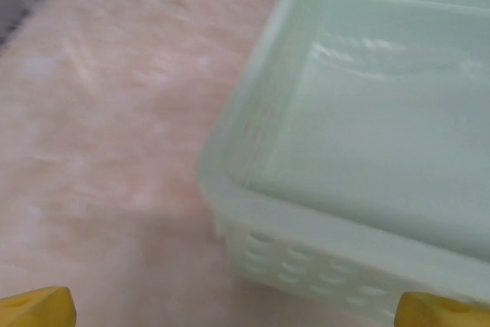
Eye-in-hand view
The light green basket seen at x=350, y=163 lies to the gripper's right.
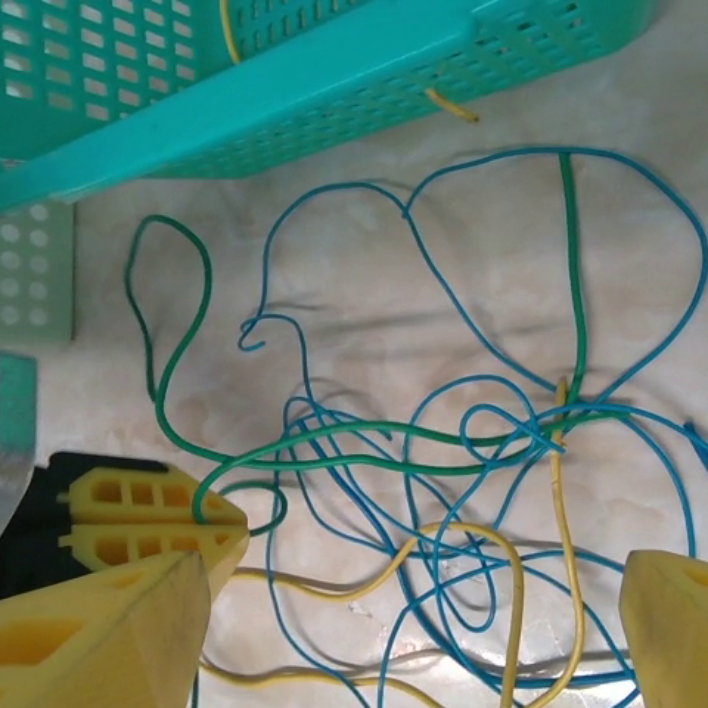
The teal basket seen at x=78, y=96 lies to the gripper's left.
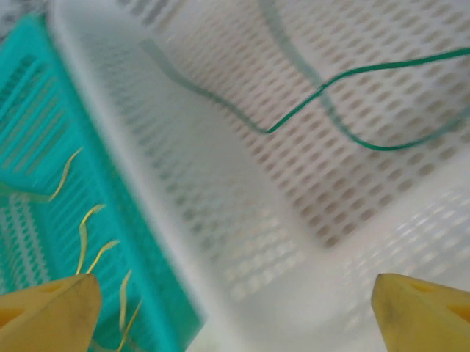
The white basket seen at x=301, y=251 lies to the gripper's right.
